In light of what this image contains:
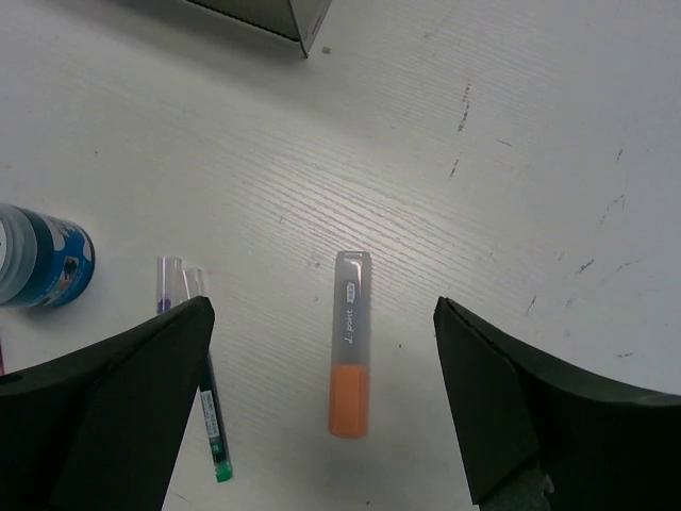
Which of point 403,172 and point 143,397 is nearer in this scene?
point 143,397

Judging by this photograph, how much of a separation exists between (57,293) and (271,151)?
0.173m

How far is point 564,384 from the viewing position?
7.7 cm

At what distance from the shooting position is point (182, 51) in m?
0.313

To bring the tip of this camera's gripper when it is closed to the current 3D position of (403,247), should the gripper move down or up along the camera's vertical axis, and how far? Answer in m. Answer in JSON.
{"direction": "up", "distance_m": 0.026}

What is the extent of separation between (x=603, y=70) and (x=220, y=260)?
297 mm

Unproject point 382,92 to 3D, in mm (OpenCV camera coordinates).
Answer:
(30, -121, 297)

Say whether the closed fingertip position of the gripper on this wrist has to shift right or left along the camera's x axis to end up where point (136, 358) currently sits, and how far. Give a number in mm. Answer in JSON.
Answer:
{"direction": "left", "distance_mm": 41}

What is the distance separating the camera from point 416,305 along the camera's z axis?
0.277 metres

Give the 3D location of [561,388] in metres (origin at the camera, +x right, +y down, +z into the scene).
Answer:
(0.039, 0.023, 0.074)

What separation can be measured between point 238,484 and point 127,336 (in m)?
0.212

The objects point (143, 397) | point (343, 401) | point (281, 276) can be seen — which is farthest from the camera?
point (281, 276)

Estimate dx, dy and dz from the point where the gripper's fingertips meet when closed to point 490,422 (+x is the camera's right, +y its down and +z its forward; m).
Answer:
(0.042, 0.022, -0.051)

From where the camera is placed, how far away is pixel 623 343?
0.863 feet

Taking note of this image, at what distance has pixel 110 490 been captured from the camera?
86mm

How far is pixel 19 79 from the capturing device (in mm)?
322

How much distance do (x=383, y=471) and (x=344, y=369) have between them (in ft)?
0.227

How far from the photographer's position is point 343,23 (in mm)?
306

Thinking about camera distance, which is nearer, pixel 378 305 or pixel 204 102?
pixel 378 305

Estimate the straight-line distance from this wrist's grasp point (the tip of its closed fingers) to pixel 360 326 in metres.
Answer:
0.131

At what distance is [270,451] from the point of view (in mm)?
273

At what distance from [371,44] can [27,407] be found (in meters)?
0.308

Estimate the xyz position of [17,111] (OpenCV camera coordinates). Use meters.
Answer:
(-0.250, -0.117, 0.319)

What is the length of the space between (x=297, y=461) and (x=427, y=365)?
0.105 meters

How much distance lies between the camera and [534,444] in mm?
77

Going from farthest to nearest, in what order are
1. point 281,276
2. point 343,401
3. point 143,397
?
1. point 281,276
2. point 343,401
3. point 143,397

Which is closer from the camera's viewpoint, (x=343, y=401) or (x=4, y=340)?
(x=343, y=401)
